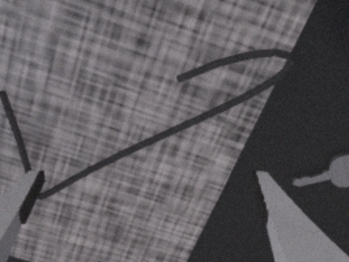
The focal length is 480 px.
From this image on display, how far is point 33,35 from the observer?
0.275m

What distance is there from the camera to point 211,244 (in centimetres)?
34.4

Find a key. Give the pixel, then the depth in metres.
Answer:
[340,171], 0.307 metres

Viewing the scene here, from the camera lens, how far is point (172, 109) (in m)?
0.295

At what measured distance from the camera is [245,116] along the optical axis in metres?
0.295

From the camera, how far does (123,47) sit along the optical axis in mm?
277
